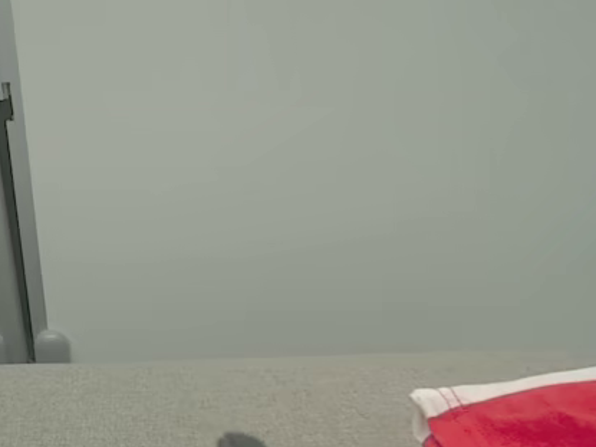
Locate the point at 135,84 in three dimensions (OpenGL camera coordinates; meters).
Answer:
(-0.155, 0.135, -0.705)

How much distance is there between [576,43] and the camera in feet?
2.51

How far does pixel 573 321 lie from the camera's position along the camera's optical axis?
854mm

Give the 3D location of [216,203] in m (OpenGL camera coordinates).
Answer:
(-0.084, 0.023, -0.751)

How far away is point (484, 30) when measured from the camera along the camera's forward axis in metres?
0.75

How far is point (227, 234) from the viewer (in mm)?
764

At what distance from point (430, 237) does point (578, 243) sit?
5.55 inches

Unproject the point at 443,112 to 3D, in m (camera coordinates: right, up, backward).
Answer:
(0.121, 0.096, -0.763)

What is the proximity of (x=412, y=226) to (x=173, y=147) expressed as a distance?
252 mm

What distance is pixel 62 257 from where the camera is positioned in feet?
2.44

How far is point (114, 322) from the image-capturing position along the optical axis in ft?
2.54

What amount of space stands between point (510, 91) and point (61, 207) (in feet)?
1.41

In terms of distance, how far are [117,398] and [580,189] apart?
0.55 meters

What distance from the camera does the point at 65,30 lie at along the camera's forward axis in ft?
2.23

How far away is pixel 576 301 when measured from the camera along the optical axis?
84.6 cm

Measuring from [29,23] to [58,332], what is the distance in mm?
319

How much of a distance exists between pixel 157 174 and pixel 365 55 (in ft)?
0.69

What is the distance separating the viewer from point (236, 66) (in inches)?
28.24
